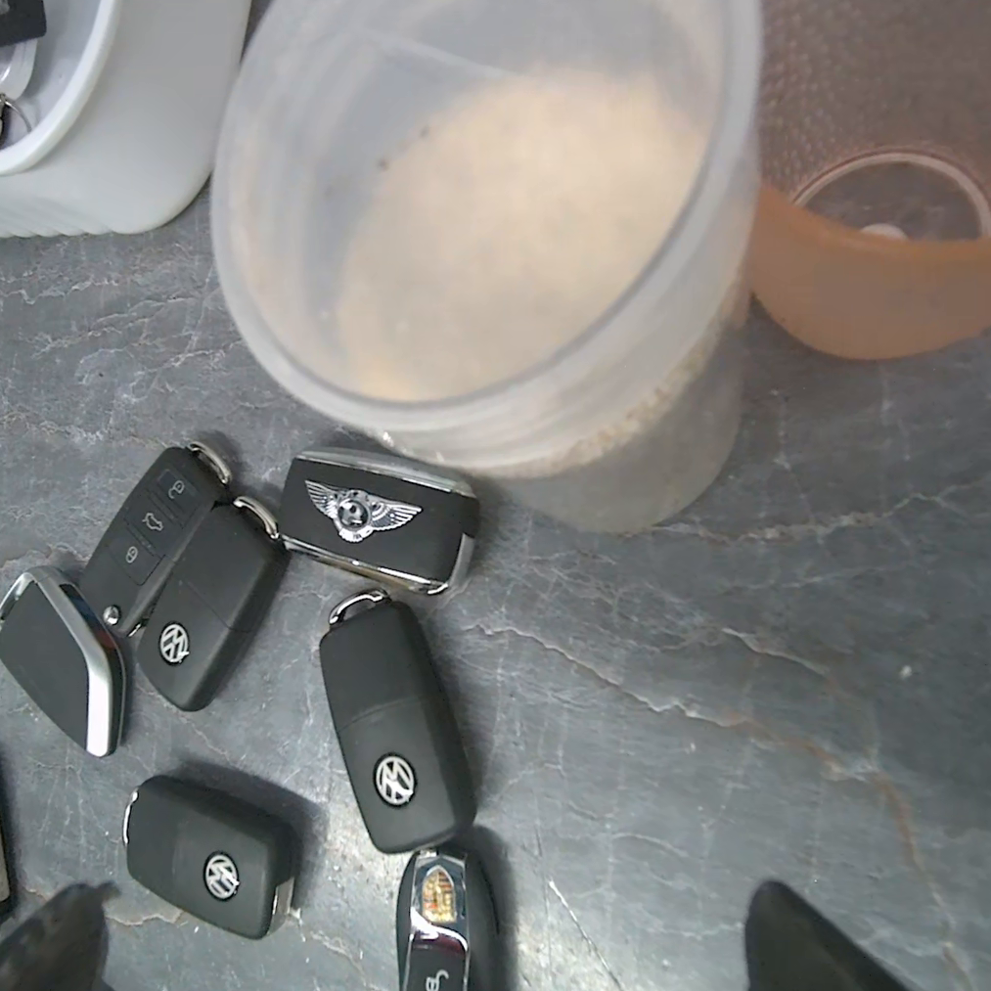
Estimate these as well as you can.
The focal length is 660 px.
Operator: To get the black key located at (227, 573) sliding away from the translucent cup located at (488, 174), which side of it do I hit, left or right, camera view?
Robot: right
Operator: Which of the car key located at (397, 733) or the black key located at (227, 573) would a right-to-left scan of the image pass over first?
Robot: the car key
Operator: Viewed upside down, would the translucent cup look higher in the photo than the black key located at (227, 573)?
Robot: no
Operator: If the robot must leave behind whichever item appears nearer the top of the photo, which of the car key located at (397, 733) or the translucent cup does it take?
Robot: the car key
